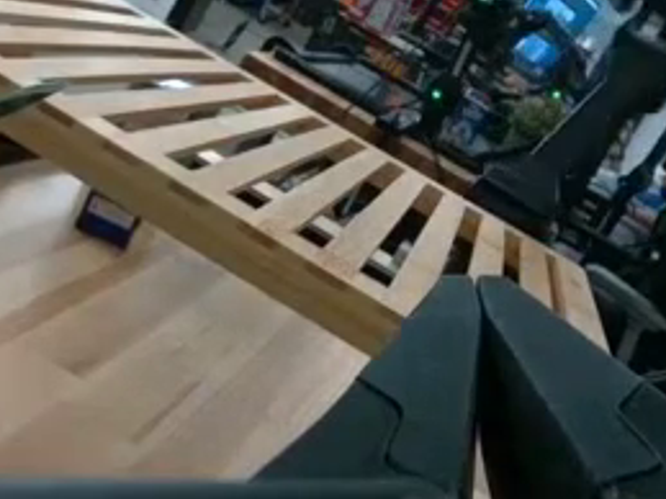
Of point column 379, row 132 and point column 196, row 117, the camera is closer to point column 196, row 117.
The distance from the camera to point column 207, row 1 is 5.11 m.
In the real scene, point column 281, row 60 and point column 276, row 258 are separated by 1.72 m, point to point.
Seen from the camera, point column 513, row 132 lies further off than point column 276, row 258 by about 1.67 m.
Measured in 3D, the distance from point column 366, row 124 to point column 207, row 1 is 3.69 m.
